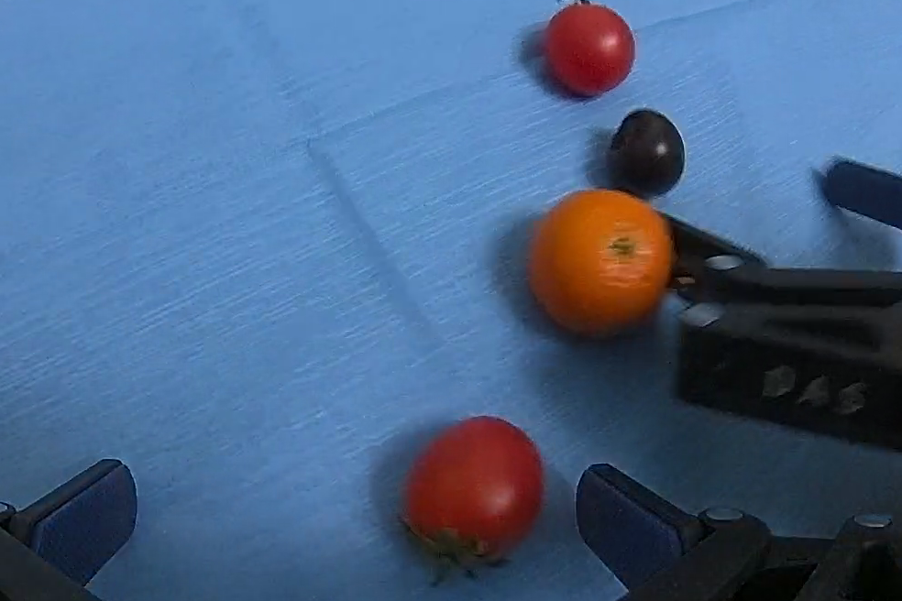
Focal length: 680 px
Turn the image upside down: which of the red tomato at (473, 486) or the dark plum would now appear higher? The red tomato.
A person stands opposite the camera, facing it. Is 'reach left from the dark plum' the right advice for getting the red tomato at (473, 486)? No.
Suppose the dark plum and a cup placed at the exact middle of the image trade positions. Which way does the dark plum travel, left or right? Left.
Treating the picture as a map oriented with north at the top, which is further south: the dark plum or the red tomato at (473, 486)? The red tomato.
